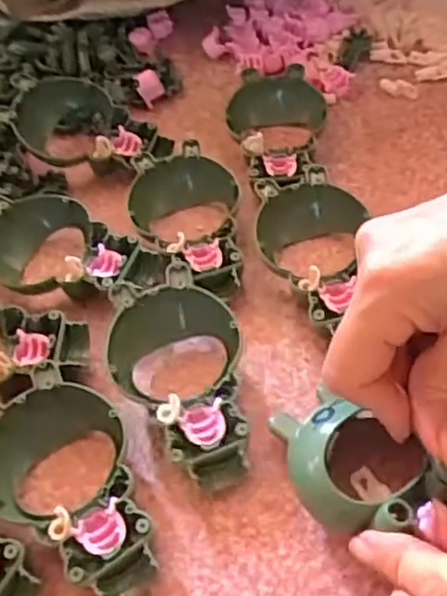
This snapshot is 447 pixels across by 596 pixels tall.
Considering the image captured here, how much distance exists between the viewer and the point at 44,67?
0.455 meters

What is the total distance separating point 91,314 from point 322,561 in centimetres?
16.9

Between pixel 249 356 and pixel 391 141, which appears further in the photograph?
pixel 391 141

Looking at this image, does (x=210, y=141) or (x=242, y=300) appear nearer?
(x=242, y=300)

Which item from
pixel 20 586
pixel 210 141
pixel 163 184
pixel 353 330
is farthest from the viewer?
pixel 210 141

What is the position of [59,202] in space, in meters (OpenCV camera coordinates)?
(-0.091, -0.053, 0.376)

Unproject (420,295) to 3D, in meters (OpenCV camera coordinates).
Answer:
(0.064, -0.001, 0.217)

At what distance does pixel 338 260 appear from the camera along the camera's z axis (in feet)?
1.172

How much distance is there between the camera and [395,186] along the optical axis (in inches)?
15.10

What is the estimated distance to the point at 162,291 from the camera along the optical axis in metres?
0.324

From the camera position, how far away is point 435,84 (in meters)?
0.432

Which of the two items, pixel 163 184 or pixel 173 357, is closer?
pixel 173 357

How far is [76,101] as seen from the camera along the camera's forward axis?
0.425 metres

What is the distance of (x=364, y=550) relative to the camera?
246 mm

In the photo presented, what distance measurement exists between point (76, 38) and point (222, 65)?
105 millimetres

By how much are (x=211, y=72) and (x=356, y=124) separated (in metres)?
0.119

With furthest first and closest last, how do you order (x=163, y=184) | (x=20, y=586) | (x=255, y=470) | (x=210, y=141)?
(x=210, y=141)
(x=163, y=184)
(x=255, y=470)
(x=20, y=586)

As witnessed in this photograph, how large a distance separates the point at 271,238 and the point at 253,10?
217 mm

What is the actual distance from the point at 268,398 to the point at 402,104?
22.5 cm

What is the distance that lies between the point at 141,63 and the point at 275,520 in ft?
1.100

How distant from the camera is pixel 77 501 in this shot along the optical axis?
0.964 ft

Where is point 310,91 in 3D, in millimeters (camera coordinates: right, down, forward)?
(54, -129, 415)

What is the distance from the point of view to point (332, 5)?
1.573 ft
